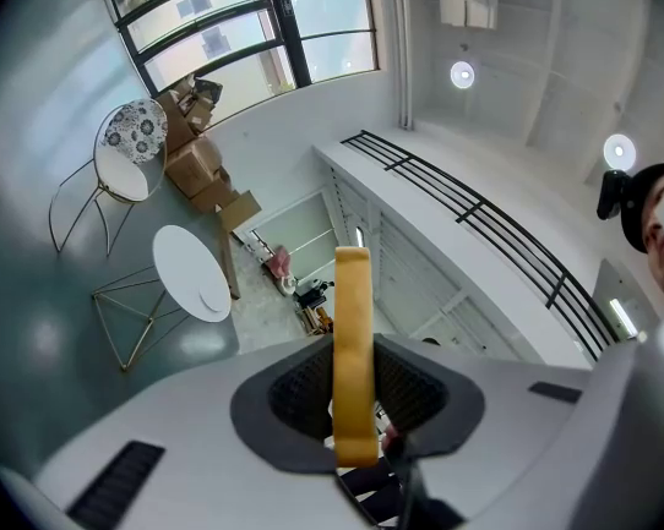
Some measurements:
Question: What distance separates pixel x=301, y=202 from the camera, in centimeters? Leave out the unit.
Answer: 460.4

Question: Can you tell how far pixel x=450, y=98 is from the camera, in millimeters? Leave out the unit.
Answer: 2904

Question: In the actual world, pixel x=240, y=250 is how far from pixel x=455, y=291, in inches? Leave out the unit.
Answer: 172.3

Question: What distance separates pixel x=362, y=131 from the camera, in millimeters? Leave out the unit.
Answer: 3652

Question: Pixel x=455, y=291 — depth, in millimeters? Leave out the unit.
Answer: 2281

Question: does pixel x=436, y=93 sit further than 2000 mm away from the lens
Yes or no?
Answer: Yes

